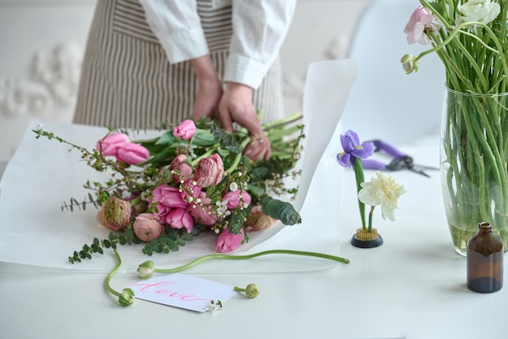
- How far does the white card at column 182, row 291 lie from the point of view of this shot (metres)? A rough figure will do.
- about 1.44 metres
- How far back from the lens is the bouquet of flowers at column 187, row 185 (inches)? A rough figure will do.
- about 60 inches
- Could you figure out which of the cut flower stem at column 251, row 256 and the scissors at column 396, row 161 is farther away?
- the scissors
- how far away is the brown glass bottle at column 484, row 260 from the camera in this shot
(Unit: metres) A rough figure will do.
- about 1.39 metres
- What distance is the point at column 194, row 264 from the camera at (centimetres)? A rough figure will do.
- about 150 centimetres
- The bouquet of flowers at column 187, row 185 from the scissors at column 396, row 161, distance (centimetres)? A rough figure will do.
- about 51 centimetres
